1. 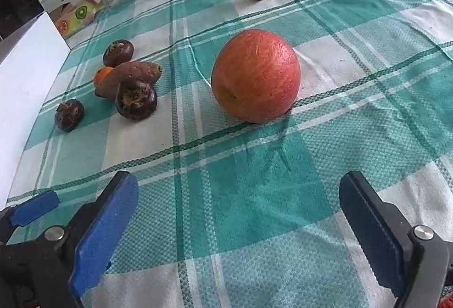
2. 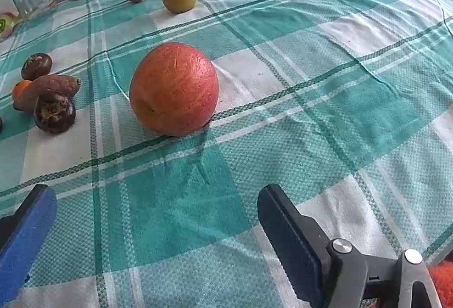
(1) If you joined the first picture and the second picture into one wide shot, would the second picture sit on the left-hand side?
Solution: no
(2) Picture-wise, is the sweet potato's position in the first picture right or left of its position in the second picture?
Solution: right
